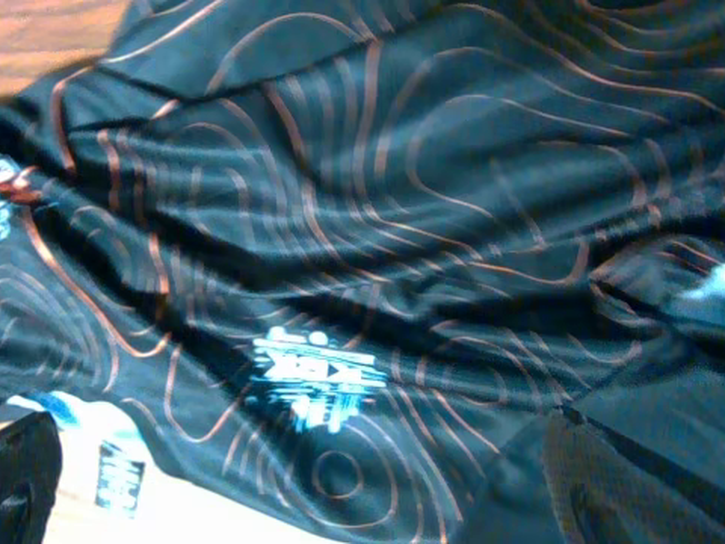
Q: Project the fingertip-to-black jersey vector onto the approach axis: how long is it?
A. 0.9 in
B. 3.5 in
C. 1.8 in
D. 6.7 in
A: D
Q: Lateral offset, tool tip to the black jersey?
A: right 0.7 in
